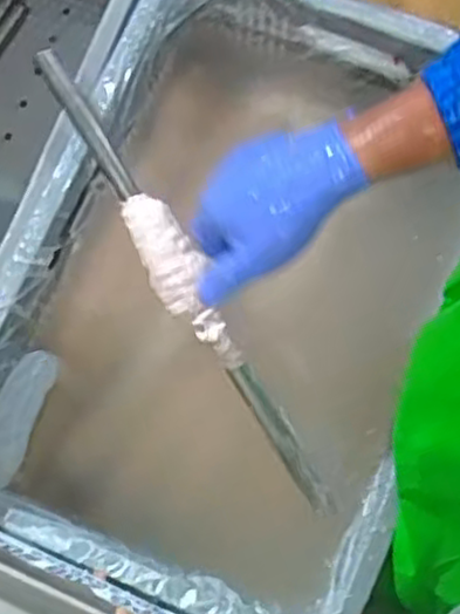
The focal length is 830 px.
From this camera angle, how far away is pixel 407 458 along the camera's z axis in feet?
1.800

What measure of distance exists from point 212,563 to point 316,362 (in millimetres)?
217

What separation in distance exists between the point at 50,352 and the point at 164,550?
0.218m

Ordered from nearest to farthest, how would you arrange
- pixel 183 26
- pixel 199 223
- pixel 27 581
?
pixel 27 581 → pixel 199 223 → pixel 183 26

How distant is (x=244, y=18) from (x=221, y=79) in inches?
2.37

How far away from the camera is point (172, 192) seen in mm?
860

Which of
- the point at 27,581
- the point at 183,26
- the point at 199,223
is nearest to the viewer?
the point at 27,581

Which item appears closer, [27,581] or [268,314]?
[27,581]

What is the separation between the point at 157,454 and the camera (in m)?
0.799

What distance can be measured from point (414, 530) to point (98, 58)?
1.547 feet

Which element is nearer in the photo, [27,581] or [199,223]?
[27,581]

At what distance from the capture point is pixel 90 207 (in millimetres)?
780

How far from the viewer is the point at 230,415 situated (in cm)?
81.6

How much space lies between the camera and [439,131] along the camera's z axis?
0.506m

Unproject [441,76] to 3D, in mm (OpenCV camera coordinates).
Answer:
(124, -134, 498)

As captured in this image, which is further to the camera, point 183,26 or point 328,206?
point 183,26

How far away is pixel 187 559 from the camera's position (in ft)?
2.581

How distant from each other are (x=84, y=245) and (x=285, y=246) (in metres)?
0.310

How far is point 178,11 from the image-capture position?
2.535 ft

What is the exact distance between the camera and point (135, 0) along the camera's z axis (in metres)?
0.743

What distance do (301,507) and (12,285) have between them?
35.4 centimetres

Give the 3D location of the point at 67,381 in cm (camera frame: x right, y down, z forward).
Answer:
(-15.2, 7.0, 77.1)

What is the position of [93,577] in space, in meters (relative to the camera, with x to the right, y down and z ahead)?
(-0.103, 0.203, 0.613)
